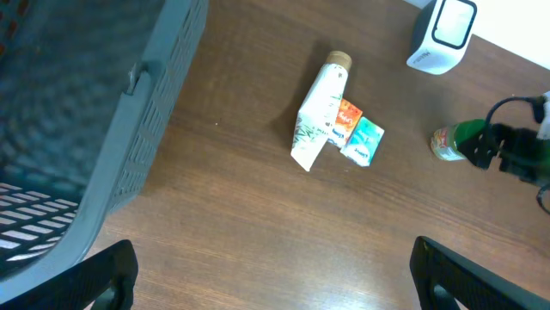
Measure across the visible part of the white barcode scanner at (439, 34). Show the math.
Physical span ~ 10.2 cm
Edges: (414, 28), (468, 41)
Span in pixels = sqrt((468 - 414)**2 + (41 - 28)**2) = 56 px
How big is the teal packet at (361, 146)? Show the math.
Physical span ~ 7.7 cm
Edges: (353, 160), (375, 124)
Span in pixels = sqrt((375 - 353)**2 + (160 - 124)**2) = 42 px
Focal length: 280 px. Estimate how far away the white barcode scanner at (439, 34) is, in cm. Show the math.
Depth = focal length * physical span / span in pixels = 280 * 10.2 / 56 = 51.0 cm
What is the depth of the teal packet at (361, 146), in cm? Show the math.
Depth = focal length * physical span / span in pixels = 280 * 7.7 / 42 = 51.3 cm
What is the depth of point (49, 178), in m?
0.396
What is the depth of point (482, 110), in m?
0.595
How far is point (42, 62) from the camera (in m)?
0.417
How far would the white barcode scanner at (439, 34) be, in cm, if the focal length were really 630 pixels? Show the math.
Depth = focal length * physical span / span in pixels = 630 * 10.2 / 56 = 114.8 cm
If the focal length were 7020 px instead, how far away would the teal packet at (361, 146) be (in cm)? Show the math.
Depth = focal length * physical span / span in pixels = 7020 * 7.7 / 42 = 1287.0 cm
